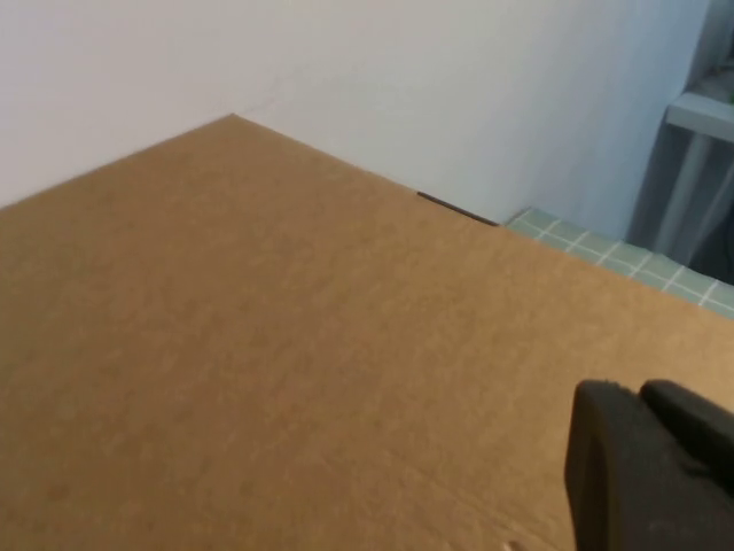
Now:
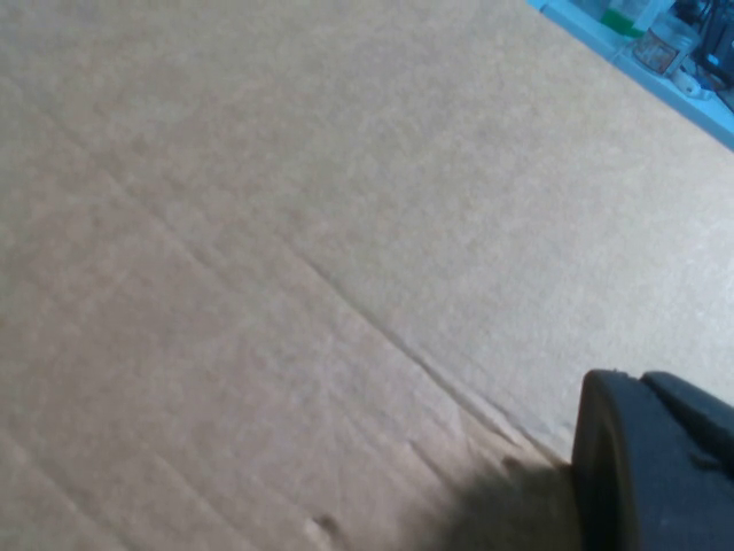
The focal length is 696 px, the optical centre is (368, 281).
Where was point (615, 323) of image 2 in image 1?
hidden
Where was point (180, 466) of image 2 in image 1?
out of view
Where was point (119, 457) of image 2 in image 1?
out of view
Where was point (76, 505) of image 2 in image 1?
out of view
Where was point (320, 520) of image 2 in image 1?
out of view
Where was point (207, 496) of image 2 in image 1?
out of view
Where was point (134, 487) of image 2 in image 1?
out of view
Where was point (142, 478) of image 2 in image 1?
out of view
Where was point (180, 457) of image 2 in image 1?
out of view
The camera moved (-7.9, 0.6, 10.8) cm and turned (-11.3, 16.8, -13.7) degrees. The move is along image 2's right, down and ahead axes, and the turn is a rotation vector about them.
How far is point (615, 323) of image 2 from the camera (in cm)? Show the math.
In image 1: hidden, so can't triangulate
Depth ≈ 21.5 cm
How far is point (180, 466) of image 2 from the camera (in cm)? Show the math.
In image 1: out of view, so can't triangulate
Depth ≈ 13.6 cm
